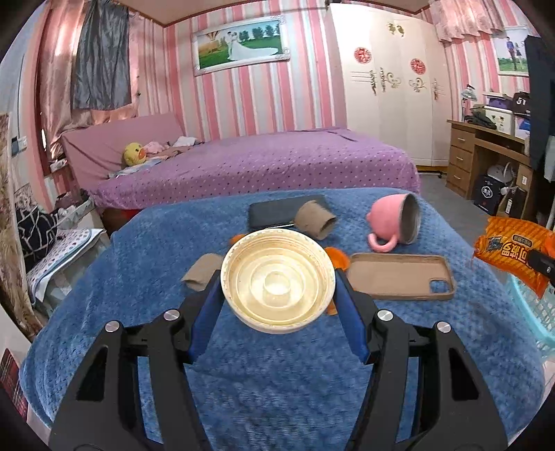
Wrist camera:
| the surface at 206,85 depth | 2449 mm |
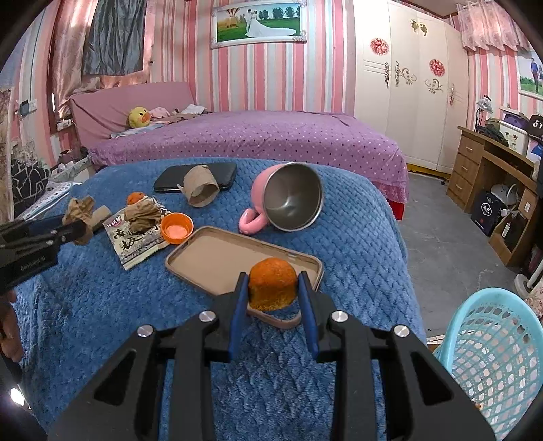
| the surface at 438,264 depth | 835 mm |
